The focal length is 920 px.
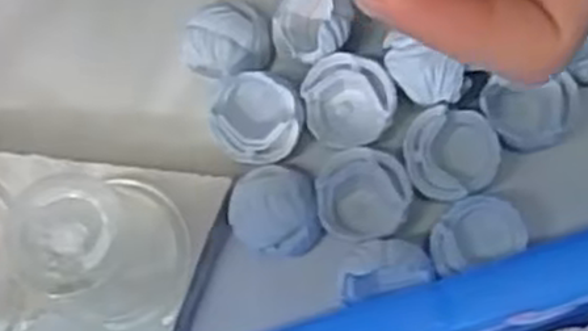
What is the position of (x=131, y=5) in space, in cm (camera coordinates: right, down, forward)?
(-4.5, -4.5, 26.6)

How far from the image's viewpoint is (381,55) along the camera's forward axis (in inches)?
9.36

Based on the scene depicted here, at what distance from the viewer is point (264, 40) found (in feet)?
0.826

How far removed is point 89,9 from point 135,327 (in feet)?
0.306

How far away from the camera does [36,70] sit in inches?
10.42

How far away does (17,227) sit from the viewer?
20.7 cm

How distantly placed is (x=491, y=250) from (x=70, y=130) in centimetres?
11.7

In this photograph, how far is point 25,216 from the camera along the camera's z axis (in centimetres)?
20.7

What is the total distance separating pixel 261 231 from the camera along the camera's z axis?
0.767 ft

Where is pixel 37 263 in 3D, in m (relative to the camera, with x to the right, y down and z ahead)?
(-0.056, 0.021, 0.205)

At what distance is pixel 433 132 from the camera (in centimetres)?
23.2

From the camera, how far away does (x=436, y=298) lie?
17.5 centimetres

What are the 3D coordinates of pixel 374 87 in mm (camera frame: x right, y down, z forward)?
(21, -20, 234)

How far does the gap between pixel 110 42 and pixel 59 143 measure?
0.033 metres

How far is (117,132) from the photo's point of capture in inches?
9.92

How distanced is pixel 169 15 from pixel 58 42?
1.28 inches

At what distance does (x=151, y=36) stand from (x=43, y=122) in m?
0.038

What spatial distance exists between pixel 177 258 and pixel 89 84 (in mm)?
59

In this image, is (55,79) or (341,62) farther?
(55,79)
